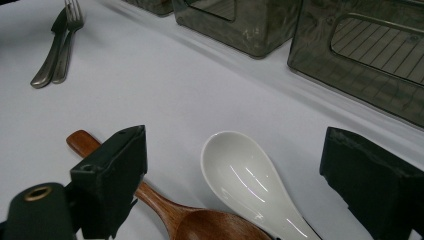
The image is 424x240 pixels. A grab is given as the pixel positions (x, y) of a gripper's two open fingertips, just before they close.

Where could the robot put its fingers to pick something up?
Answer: [[61, 163], [107, 130]]

